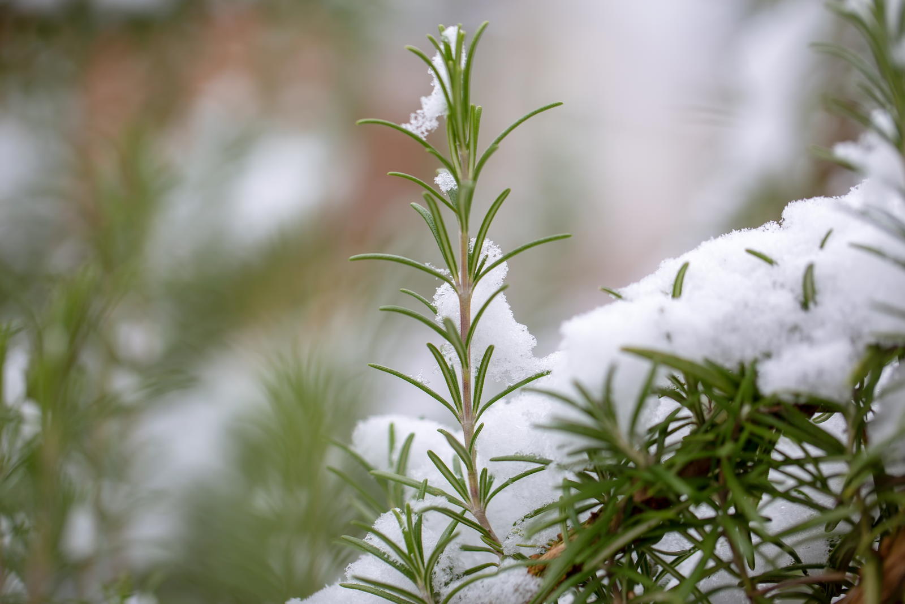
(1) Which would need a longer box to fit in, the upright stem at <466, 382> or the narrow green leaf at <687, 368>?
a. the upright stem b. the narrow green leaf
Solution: a
